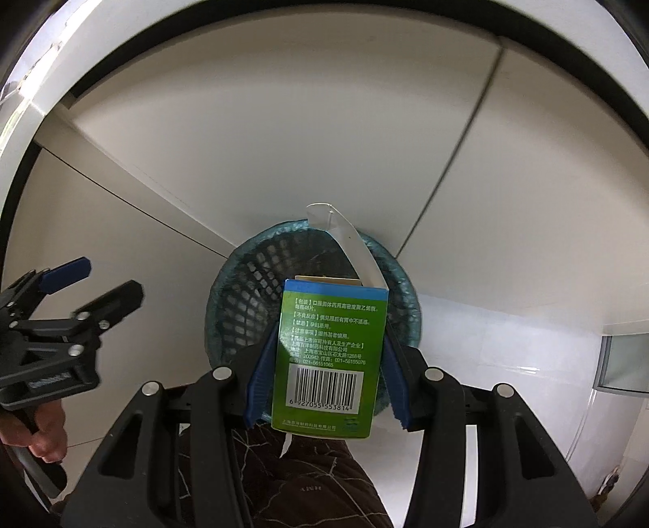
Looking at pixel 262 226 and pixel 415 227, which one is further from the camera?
pixel 262 226

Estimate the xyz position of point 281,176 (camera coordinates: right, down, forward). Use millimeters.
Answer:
(-47, -86, 230)

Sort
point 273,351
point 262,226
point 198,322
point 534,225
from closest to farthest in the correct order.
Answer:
point 273,351 < point 534,225 < point 262,226 < point 198,322

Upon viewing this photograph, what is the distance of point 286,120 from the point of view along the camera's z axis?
0.482 feet

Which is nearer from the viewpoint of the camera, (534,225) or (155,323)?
(534,225)

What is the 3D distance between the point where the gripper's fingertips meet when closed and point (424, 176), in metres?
0.13

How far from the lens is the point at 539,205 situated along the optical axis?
137 mm

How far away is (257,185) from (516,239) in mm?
280

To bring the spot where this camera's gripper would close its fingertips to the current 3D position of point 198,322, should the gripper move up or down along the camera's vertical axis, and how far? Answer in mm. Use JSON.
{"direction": "down", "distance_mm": 120}

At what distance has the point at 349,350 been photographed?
0.10 metres

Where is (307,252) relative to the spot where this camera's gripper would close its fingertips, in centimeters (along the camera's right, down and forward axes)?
(-3.6, -5.6, 24.9)

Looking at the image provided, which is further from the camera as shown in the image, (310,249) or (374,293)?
(310,249)

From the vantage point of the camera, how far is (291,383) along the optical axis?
3.90 inches

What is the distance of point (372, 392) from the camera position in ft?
0.32

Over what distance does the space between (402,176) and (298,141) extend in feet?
0.28

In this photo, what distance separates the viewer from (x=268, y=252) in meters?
0.35

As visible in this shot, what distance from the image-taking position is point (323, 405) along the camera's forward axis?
0.10 metres

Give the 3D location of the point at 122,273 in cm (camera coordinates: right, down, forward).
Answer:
(-36.5, 1.6, 32.8)

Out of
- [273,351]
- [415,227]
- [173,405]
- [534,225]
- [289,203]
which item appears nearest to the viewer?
[173,405]

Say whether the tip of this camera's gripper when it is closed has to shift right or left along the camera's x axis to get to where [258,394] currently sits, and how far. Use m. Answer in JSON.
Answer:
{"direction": "left", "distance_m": 0.026}

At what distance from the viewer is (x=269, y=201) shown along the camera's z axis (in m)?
0.30

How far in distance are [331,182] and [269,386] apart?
181mm

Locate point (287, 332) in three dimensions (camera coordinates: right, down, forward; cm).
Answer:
(-1.8, 2.9, 10.3)

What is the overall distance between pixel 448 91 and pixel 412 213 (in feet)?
0.48

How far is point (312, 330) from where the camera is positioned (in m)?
0.10

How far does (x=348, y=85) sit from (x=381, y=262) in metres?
0.22

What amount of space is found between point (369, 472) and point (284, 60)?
103.7 cm
